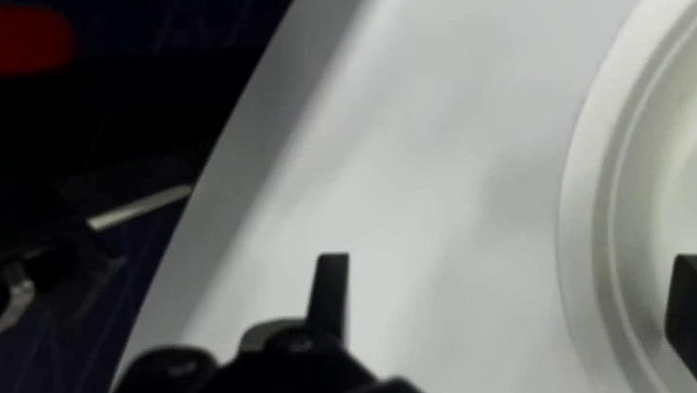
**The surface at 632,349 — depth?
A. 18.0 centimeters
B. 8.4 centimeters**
A

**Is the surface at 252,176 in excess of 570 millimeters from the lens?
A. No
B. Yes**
A

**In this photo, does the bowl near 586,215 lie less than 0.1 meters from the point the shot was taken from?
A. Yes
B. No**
B

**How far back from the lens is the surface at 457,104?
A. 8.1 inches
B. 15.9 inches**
A

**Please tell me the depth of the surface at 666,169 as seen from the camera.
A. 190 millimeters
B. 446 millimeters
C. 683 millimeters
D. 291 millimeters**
A

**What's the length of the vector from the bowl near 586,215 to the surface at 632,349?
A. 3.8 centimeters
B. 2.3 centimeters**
A

